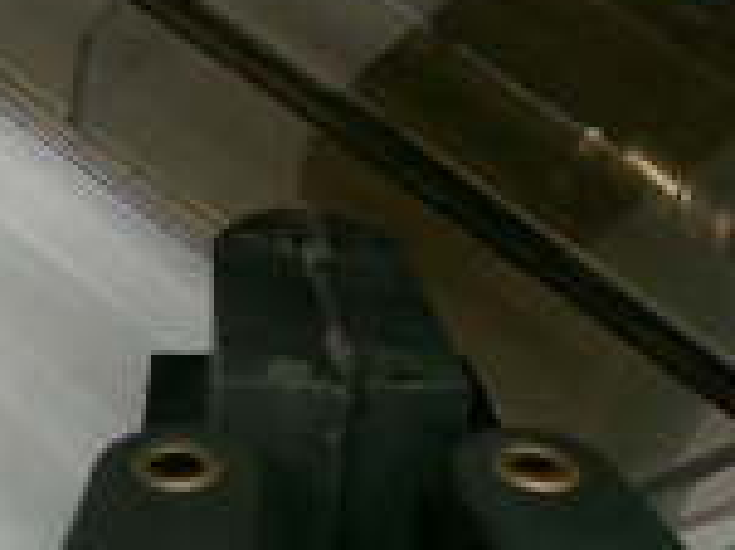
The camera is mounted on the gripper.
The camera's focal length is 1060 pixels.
Question: What's the depth of point column 318, row 484 in this frame in millimetres?
Answer: 74

Question: What distance separates point column 36, row 323 from the camera in millimetres?
Answer: 114

Question: How much is the distance from point column 421, row 430 to point column 377, row 401 in millimetres?
Answer: 4

